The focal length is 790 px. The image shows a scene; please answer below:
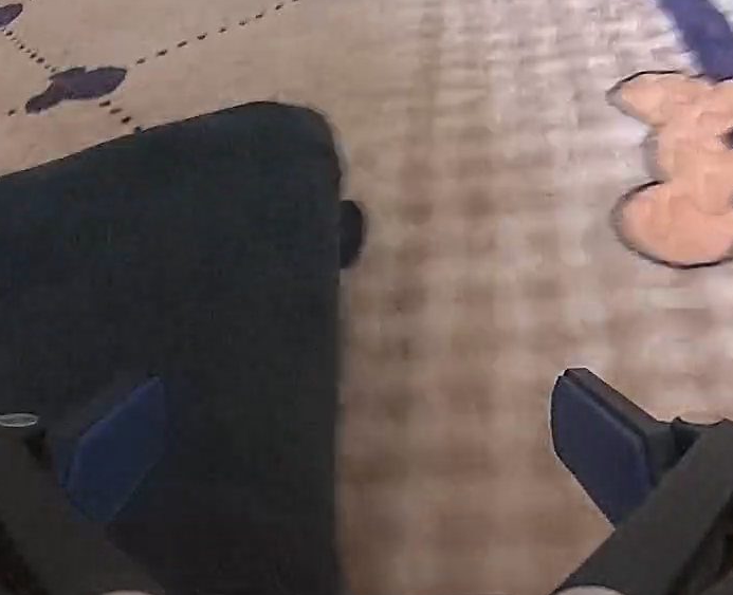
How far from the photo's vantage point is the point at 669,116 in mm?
301

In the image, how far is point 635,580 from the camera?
0.064m

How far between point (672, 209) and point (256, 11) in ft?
1.021

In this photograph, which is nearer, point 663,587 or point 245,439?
point 663,587

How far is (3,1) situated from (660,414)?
61.0cm

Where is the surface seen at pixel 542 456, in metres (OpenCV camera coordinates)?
(0.047, 0.043, 0.205)

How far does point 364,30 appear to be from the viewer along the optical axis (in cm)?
41.4

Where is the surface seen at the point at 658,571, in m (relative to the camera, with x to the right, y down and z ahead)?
(0.026, 0.025, 0.065)

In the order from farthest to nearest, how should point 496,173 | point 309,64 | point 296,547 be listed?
point 309,64 → point 496,173 → point 296,547

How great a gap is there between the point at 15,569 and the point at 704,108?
308mm

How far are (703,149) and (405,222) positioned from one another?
0.394 feet

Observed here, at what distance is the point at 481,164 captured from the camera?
0.300 m

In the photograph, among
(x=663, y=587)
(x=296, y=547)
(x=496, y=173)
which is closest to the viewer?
(x=663, y=587)

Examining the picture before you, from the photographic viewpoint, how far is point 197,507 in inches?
6.50

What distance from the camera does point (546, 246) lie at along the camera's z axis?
0.864ft

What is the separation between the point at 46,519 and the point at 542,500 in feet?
0.484

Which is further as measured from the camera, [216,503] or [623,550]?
[216,503]

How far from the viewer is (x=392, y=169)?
307 millimetres

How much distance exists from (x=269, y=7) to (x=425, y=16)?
0.360 feet

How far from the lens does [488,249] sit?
10.50 inches

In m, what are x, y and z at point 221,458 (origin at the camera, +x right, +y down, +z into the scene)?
(-0.032, 0.037, 0.173)

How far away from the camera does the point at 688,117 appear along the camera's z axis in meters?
0.298

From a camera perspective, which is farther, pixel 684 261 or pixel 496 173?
pixel 496 173
